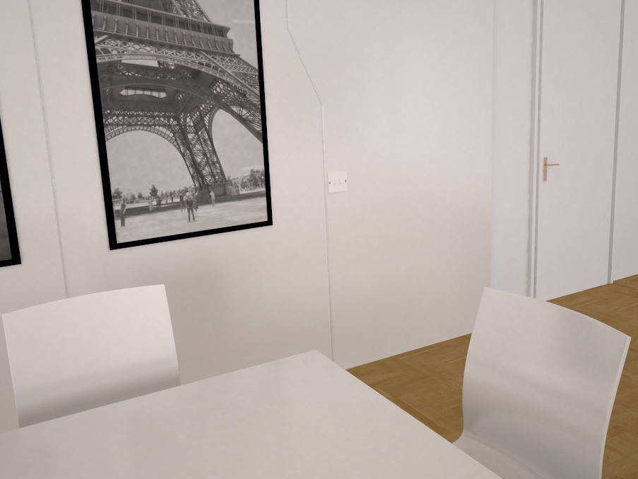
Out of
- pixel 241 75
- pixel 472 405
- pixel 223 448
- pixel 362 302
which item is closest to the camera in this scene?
pixel 223 448

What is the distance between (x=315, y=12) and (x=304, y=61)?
0.24m

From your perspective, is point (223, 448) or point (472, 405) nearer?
point (223, 448)

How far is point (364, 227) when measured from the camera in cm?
340

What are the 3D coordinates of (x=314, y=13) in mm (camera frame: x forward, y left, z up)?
(3024, 24, 1102)

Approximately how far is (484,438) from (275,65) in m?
1.93

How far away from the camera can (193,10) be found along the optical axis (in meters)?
2.72

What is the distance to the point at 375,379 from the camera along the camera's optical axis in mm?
3375

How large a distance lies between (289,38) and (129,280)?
136cm

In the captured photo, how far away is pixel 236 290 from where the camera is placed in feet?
10.1

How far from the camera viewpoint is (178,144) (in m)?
2.80

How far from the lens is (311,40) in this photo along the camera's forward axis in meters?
3.04

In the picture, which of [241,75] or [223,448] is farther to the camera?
[241,75]

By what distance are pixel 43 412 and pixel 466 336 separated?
267 cm

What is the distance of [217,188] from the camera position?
293 centimetres

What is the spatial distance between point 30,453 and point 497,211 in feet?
10.7

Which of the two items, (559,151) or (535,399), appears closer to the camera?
(535,399)

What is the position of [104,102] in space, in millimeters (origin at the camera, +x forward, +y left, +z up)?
(2616, 901, 576)

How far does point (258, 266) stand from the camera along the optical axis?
3129 millimetres

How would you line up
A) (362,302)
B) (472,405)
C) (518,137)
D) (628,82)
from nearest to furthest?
(472,405) < (362,302) < (518,137) < (628,82)

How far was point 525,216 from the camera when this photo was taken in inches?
166

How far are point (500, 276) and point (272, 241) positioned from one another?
1.81 m

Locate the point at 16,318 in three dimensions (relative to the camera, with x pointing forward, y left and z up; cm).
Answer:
(183, 88, -23)
